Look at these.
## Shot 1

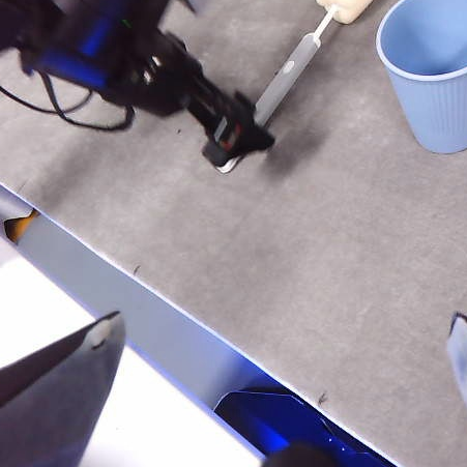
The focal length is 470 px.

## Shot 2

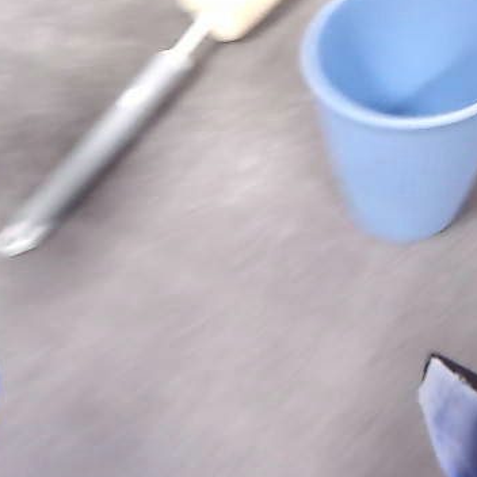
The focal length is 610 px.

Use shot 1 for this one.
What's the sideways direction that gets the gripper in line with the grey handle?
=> Right.
